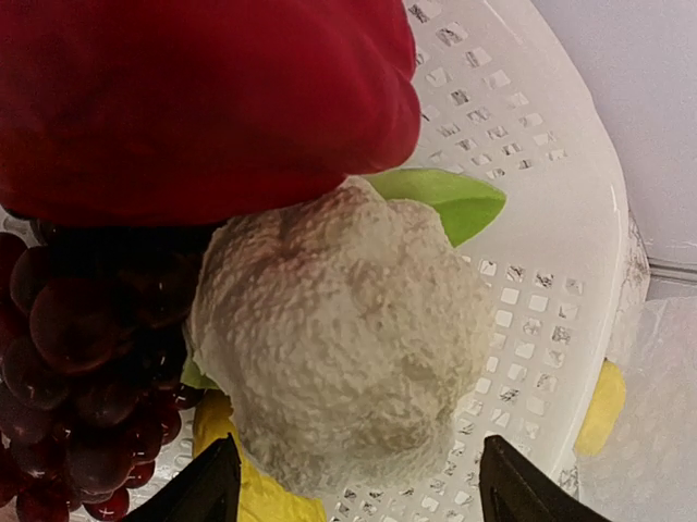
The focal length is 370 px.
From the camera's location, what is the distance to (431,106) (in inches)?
4.30

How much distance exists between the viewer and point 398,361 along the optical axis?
79 millimetres

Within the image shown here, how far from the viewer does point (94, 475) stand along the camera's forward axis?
7.3cm

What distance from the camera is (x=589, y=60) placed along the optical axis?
0.279m

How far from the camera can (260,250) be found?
3.32 inches

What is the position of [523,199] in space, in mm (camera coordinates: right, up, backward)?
(70, 29, -140)

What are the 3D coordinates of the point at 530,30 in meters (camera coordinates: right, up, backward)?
(0.048, 0.064, -0.078)

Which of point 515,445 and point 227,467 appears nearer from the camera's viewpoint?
point 227,467

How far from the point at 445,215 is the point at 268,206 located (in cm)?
8.7

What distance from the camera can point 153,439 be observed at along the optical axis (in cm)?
10.0

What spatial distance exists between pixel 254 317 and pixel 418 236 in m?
0.047

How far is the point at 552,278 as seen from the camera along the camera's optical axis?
14.1 cm

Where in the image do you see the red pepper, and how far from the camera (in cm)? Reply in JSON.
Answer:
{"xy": [195, 99], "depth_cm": 4.0}

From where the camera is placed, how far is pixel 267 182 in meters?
0.069

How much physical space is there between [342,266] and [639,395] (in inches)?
19.58

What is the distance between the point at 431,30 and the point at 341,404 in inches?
3.67

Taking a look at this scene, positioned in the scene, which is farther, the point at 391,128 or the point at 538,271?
the point at 538,271

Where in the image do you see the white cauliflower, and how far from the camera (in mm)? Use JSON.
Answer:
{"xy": [339, 326], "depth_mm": 73}
